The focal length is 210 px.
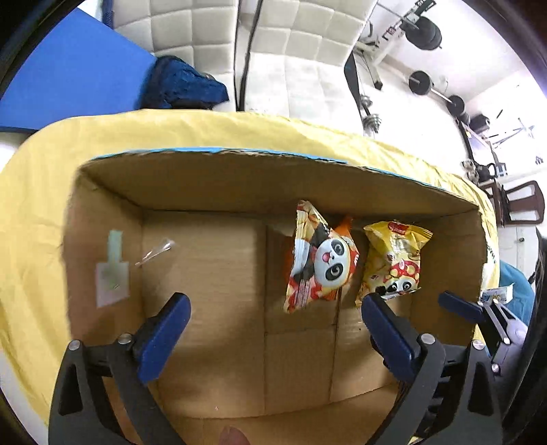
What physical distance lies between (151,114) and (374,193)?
0.255 m

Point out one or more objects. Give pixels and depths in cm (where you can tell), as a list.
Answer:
- yellow panda bag [393,260]: 18.0 cm
- cardboard box [205,178]: 12.2 cm
- yellow cloth [212,128]: 20.2 cm
- blue mat [75,75]
- orange panda bag [320,260]: 15.6 cm

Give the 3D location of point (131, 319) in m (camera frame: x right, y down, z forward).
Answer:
(-0.119, 0.073, 0.134)

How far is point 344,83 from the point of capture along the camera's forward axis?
2.098 feet

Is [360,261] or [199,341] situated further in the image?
[360,261]

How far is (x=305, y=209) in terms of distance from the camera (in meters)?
0.156

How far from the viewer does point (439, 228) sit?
190 millimetres

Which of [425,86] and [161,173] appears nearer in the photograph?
[161,173]

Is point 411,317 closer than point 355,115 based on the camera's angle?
Yes

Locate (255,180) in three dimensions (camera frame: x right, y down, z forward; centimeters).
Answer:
(-1.2, -3.2, 13.0)

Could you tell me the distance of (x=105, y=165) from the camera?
85 millimetres

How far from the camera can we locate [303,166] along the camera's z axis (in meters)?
0.113

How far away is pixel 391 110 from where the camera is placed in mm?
1225

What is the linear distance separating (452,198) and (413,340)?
0.487 feet

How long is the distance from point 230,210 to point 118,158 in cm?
11.5

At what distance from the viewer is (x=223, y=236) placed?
0.638 ft

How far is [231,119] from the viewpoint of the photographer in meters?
0.208

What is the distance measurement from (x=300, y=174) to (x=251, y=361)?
0.615ft
